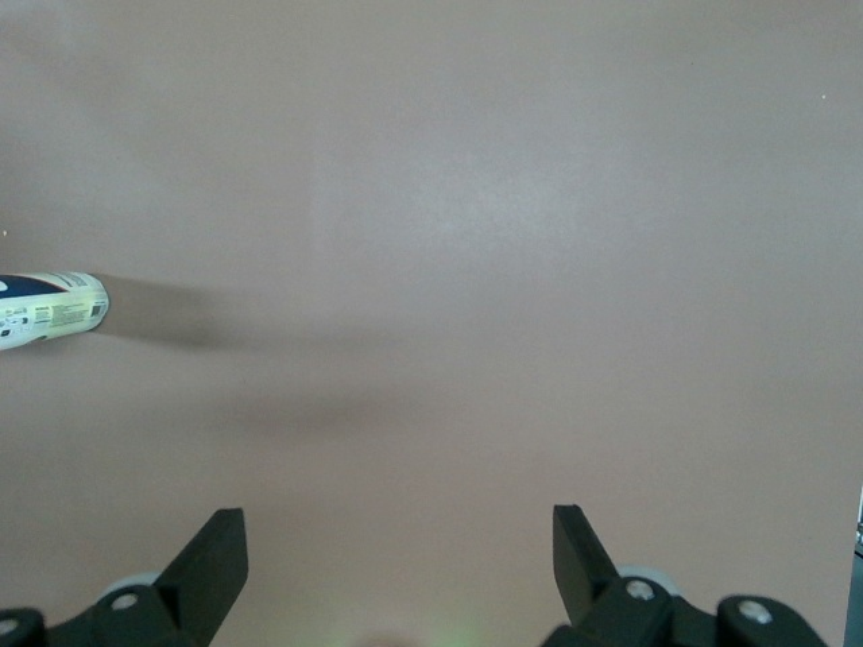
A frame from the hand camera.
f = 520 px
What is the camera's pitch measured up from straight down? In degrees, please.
8
